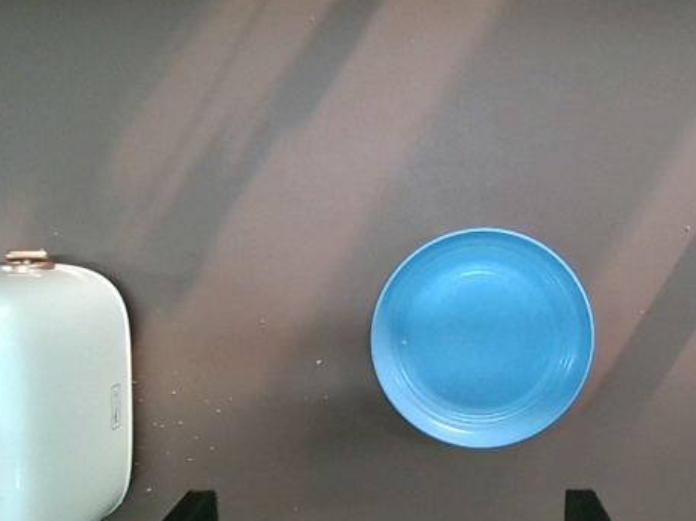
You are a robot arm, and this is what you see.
Prompt: Toward which side of the image, left or right, must the blue plate located at (481, 321) move to be horizontally centred?
Response: Left.

Prompt: Hey, can you tell me whether the gripper is to the left of the toaster located at (34, 326)?
Response: Nope.

Prompt: Moving 60 centimetres along the pointing direction, do the gripper's fingertips overshoot the blue plate located at (481, 321)?
Response: Yep.

Prompt: gripper goes 30 centimetres forward, fingertips past the toaster located at (34, 326)?
Response: Yep.

